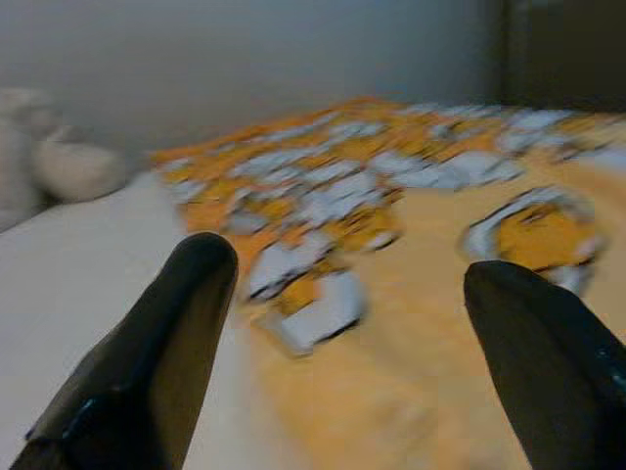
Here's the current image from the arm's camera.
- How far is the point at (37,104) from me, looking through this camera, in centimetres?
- 94.0 cm.
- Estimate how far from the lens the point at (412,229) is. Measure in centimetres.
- 50.5 cm.
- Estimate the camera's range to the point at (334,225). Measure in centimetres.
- 54.6 cm.
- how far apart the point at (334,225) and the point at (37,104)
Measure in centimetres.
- 84.9 cm.
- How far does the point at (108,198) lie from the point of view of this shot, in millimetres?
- 973 mm.
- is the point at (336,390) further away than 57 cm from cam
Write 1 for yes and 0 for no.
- 0
